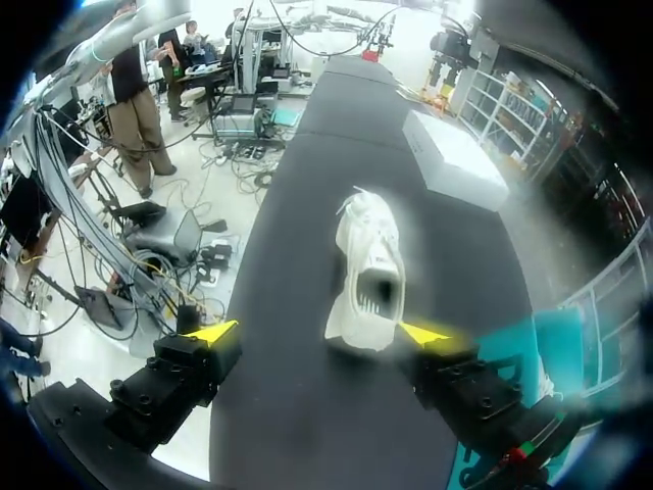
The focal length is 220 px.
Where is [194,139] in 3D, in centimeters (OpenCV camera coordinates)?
(-137.8, -118.6, 185.3)

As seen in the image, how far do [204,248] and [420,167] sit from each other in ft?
3.388

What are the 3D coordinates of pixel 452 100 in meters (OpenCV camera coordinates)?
(2.969, -3.295, 3.297)

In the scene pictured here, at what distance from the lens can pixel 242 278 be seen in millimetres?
329

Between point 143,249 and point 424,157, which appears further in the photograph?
point 143,249

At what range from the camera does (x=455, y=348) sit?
66mm

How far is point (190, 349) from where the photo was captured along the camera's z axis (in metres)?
0.065

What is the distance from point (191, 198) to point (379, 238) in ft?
5.142

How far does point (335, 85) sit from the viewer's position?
1009mm

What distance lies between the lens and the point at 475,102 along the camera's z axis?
119.80 inches

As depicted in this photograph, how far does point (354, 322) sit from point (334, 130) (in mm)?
616

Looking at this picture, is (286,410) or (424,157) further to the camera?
(424,157)

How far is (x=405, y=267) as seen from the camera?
1.222ft

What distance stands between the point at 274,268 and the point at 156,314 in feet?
2.746

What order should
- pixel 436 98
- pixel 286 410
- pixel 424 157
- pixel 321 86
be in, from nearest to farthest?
1. pixel 286 410
2. pixel 424 157
3. pixel 321 86
4. pixel 436 98

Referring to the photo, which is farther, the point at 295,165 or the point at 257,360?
the point at 295,165

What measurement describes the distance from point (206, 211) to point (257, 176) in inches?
19.32

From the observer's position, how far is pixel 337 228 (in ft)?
1.326

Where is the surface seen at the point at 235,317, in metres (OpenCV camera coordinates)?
(-0.127, 0.105, 0.293)

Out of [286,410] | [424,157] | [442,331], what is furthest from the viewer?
[424,157]

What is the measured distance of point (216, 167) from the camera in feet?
5.232

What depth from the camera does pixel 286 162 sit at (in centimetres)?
50.3

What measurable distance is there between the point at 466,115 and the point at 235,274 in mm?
5449
